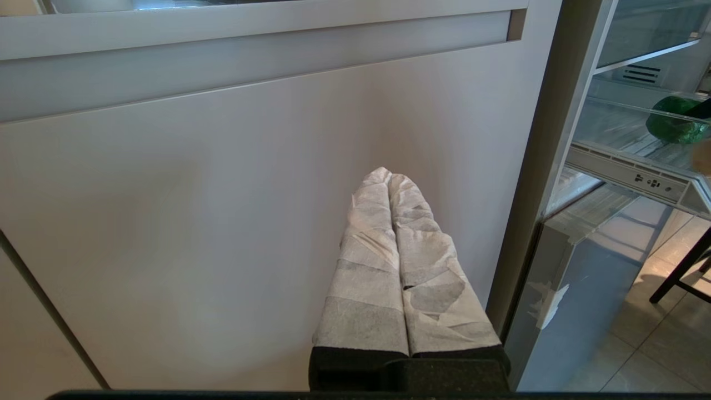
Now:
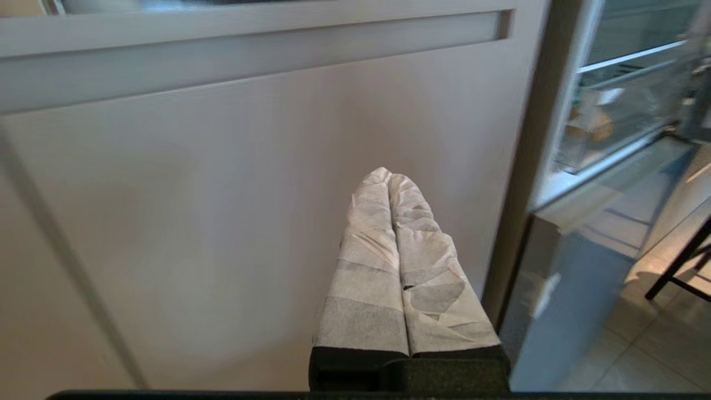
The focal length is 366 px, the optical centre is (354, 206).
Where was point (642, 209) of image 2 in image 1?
[650, 212]
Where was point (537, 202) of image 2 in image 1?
[547, 210]
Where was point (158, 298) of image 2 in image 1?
[157, 313]
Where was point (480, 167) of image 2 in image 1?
[490, 172]
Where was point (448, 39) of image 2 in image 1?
[461, 40]
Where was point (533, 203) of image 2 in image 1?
[543, 211]
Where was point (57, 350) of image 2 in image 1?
[50, 370]
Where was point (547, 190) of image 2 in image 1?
[558, 197]
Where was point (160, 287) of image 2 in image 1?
[160, 302]
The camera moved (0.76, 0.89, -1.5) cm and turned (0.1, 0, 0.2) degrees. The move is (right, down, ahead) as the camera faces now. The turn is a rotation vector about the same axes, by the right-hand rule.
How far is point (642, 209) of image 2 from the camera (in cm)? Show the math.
In image 1: (650, 212)
Lens distortion: small
Corrected for the turn = (650, 212) rotated by (-0.1, 0, -0.2) degrees = (650, 212)
Shift in x = 650 - 642 = 8 px, too small to triangulate
Depth ≈ 78.8 cm
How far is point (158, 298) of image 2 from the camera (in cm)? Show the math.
In image 1: (157, 313)
Lens distortion: small
Corrected for the turn = (157, 313) rotated by (-0.1, 0, -0.2) degrees = (157, 314)
Shift in y = 314 - 298 = 16 px
Pixels from centre = 314 - 206 = 108 px
Depth = (focal length * move down - pixels from centre * move ahead) / shift = (366 * 0.89 - 108 * (-1.5)) / 16 = (325.74 - (-162)) / 16 = 487.74 / 16 = 30.5 cm
